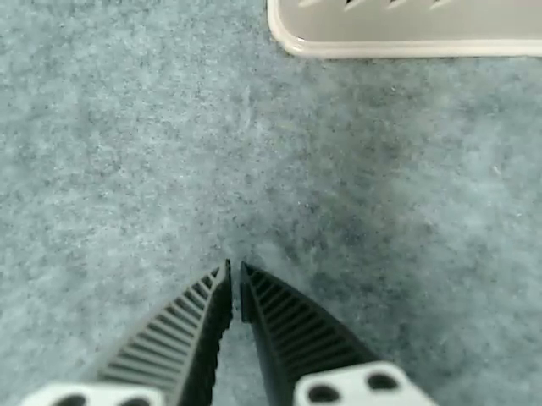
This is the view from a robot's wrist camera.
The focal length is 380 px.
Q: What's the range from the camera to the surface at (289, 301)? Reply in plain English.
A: The surface at (289, 301) is at a depth of 4.0 inches.
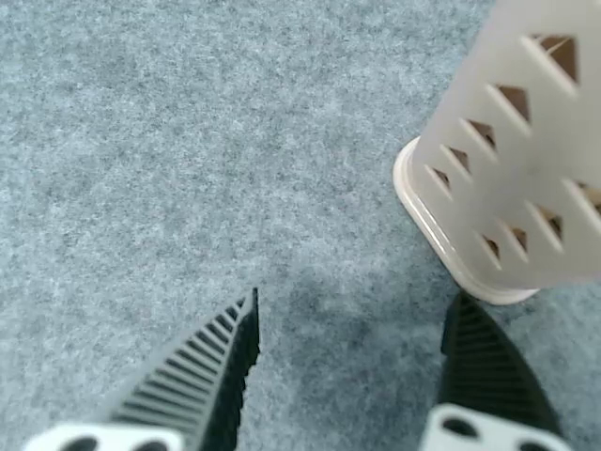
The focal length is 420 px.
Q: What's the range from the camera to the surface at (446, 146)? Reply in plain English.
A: The surface at (446, 146) is at a depth of 4.4 inches.
